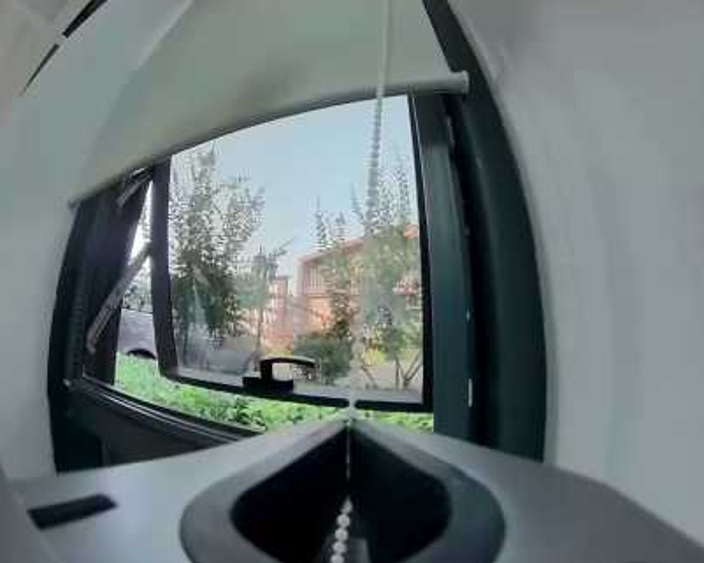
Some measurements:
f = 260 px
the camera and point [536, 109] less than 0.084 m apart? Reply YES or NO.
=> NO
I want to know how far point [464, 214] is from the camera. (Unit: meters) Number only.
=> 0.248
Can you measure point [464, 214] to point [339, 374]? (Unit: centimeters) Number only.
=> 36.5
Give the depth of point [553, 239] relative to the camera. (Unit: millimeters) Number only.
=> 155
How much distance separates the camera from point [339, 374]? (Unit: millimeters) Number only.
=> 484
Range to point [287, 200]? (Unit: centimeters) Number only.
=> 52.2
